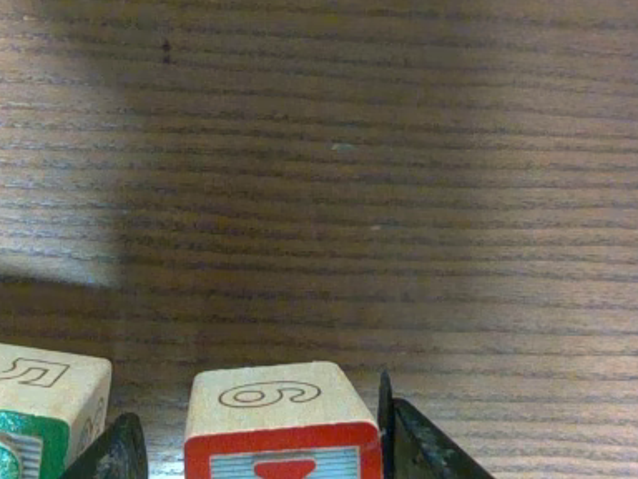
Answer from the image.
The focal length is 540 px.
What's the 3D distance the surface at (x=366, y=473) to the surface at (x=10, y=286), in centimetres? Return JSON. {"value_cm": 7.4}
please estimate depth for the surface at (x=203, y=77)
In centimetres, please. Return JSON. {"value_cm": 10.3}
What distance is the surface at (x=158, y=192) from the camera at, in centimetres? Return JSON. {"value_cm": 10.3}
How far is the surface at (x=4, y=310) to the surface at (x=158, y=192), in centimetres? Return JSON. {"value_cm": 3.9}
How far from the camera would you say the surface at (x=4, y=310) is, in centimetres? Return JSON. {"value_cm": 9.9}
